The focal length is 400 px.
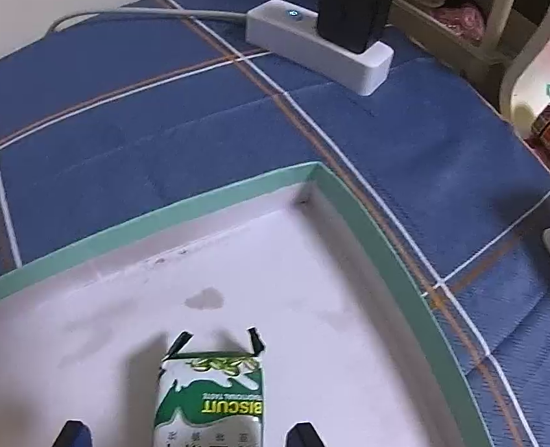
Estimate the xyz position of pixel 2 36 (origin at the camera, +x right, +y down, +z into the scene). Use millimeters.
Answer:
(-251, -213, 307)

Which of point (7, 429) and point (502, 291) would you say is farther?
point (502, 291)

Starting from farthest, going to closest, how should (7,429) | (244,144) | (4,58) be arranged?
(4,58) → (244,144) → (7,429)

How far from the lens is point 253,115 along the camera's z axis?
0.878 feet

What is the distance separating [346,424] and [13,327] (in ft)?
0.563

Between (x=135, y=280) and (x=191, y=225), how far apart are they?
0.130 feet

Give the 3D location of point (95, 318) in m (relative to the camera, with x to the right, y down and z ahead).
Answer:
(-0.087, 0.044, 0.175)

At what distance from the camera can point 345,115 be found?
0.918 ft

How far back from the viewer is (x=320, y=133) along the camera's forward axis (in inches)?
10.41

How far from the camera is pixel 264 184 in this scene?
200 mm

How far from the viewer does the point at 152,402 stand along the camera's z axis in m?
0.156

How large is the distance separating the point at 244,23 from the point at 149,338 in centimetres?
30.2

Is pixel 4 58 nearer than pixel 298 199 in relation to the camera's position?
No

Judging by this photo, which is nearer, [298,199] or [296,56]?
[298,199]

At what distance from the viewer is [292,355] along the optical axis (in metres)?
0.176

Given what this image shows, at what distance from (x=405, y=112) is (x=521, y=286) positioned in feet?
0.493

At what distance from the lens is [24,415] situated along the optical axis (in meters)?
0.142

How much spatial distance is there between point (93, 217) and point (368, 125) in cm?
19.3

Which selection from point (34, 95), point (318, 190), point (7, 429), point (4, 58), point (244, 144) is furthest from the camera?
point (4, 58)

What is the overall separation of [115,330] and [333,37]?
0.841 feet

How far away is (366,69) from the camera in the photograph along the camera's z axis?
0.928 ft

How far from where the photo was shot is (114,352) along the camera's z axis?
16.6 cm

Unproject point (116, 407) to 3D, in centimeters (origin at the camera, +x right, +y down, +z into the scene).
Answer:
(-6.9, 8.0, 15.2)
